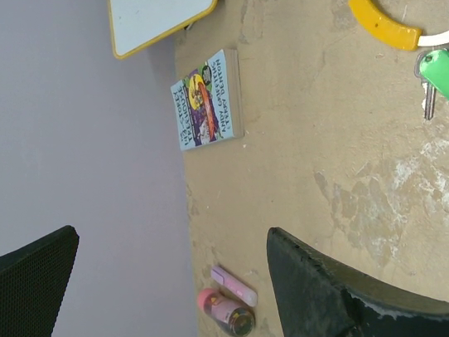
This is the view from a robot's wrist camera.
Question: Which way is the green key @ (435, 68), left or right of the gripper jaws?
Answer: right

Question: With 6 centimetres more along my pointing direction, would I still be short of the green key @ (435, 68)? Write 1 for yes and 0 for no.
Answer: 1

